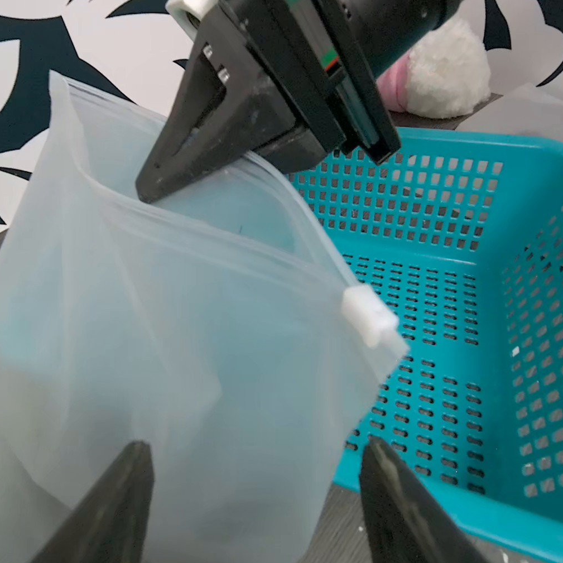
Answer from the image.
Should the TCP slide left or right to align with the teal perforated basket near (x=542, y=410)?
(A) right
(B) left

A

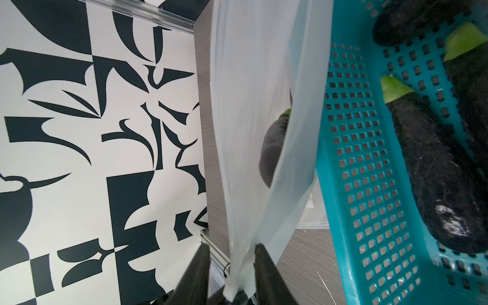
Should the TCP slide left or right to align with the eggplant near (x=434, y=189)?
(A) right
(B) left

A

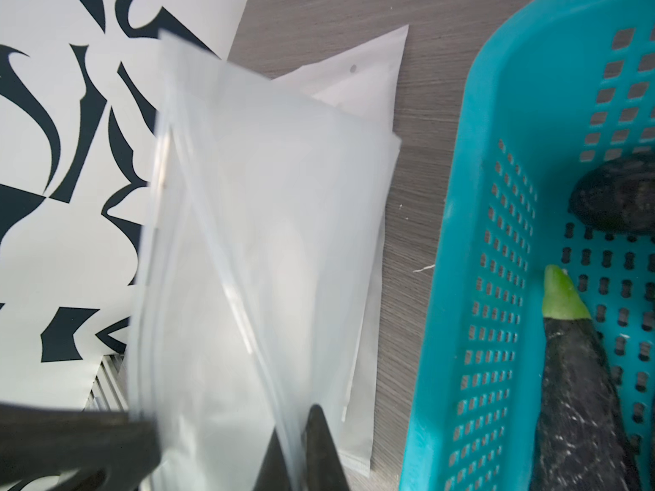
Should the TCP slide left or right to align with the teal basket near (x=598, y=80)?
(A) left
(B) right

B

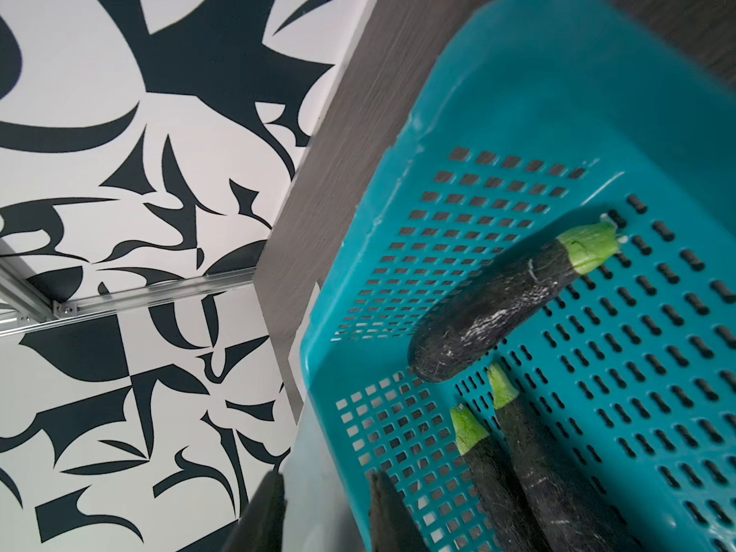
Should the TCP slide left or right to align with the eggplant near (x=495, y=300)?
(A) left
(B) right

B

